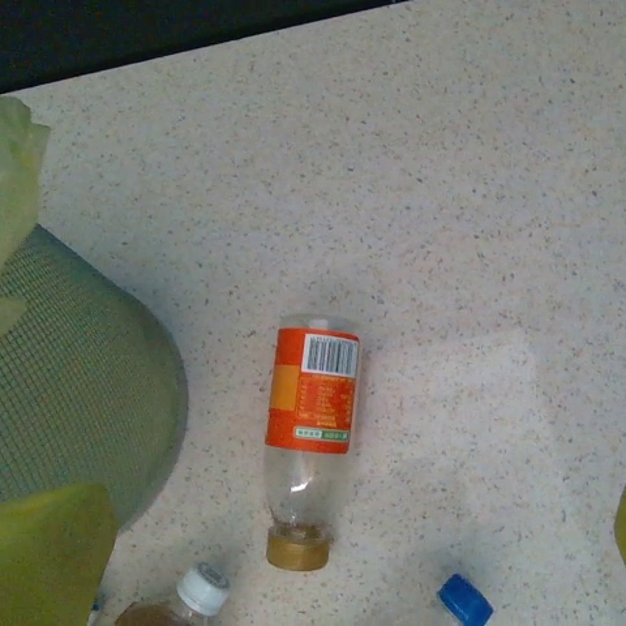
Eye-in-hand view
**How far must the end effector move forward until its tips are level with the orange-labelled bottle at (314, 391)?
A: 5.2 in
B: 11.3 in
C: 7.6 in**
C: 7.6 in

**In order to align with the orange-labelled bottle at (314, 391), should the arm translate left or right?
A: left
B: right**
A: left

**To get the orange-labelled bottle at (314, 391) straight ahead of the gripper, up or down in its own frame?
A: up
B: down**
B: down

